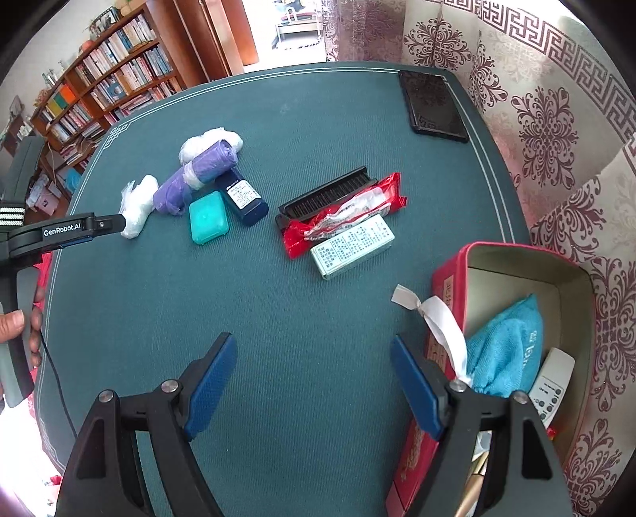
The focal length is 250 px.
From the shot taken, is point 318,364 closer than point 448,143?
Yes

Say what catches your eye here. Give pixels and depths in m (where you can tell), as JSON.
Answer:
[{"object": "black comb", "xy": [326, 193], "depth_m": 0.217}, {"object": "blue cloth", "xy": [505, 350], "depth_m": 0.110}, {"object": "remote", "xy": [551, 386]}, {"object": "white ribbon", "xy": [437, 318], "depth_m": 0.135}, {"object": "red box", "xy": [449, 278], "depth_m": 0.156}]

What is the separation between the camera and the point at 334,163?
24.1 cm

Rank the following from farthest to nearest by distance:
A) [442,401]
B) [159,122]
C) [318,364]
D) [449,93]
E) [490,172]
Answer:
1. [159,122]
2. [449,93]
3. [490,172]
4. [318,364]
5. [442,401]

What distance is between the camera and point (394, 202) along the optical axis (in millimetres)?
198

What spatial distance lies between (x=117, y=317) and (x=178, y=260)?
118 mm

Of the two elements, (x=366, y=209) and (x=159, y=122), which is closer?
(x=366, y=209)

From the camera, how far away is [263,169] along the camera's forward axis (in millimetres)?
250

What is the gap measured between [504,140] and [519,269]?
0.21 m

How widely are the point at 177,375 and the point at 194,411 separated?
0.17 m

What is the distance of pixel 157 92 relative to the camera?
36.70 inches

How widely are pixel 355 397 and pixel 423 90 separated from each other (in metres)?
0.40

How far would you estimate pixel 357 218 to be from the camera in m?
0.19

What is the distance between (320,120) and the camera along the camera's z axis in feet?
0.86

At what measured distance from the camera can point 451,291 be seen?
14.9cm

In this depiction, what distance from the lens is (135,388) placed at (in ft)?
0.64

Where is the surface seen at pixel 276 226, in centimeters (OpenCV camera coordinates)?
(-3.6, -4.3, 22.8)

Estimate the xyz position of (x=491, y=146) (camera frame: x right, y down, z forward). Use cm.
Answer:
(23.5, -16.6, 22.8)
